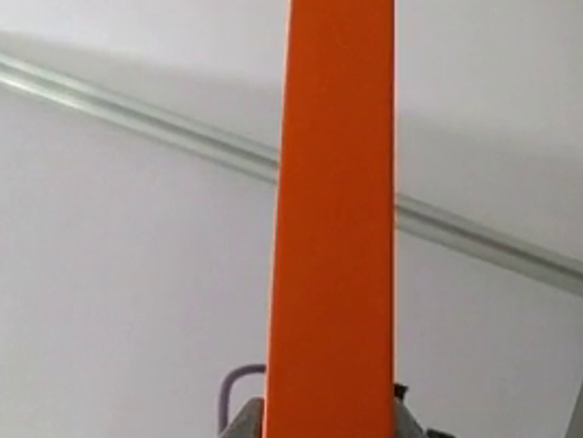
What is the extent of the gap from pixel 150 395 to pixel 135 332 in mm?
68

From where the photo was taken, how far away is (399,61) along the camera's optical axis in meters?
0.593

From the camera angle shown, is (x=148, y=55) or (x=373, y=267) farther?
(x=148, y=55)

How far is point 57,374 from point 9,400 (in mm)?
55

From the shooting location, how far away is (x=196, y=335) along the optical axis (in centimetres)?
89.9

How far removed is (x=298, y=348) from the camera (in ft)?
0.365

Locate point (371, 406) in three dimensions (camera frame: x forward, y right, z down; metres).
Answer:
(0.107, 0.010, 0.024)

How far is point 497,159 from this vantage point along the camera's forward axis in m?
0.699

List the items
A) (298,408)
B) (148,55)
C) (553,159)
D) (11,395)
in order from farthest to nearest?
(11,395) → (148,55) → (553,159) → (298,408)

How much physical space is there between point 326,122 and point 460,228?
0.797 metres

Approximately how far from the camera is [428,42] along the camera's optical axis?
554 mm

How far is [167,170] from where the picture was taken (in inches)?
36.68

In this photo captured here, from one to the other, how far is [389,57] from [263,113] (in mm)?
691

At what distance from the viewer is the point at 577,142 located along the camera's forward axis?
1.992 ft

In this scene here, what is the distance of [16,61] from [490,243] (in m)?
0.539

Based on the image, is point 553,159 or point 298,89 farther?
point 553,159

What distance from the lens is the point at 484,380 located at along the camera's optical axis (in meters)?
0.889

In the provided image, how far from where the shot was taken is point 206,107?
864 millimetres

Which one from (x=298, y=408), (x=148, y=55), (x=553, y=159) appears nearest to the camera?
(x=298, y=408)

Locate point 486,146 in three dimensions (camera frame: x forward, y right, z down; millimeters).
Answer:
(681, 157, -58)

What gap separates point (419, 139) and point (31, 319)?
45.2 centimetres

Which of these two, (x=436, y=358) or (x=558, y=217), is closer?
(x=558, y=217)

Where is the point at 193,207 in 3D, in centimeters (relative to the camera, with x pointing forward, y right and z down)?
(92.4, -10.3, -1.1)
